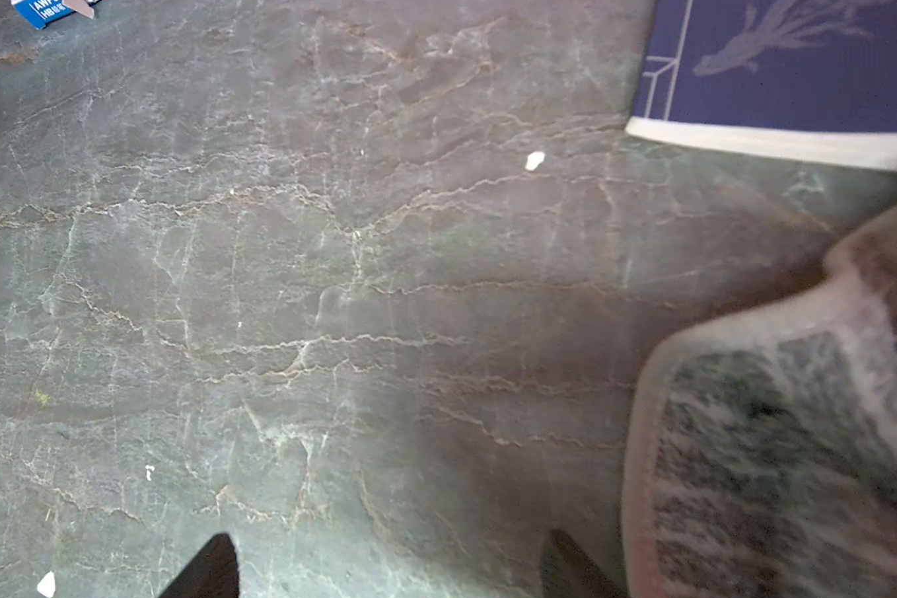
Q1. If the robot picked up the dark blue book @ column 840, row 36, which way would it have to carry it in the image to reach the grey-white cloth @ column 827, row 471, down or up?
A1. Down

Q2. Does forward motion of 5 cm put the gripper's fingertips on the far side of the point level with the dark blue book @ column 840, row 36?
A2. No

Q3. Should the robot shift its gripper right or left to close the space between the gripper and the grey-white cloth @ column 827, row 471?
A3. Right

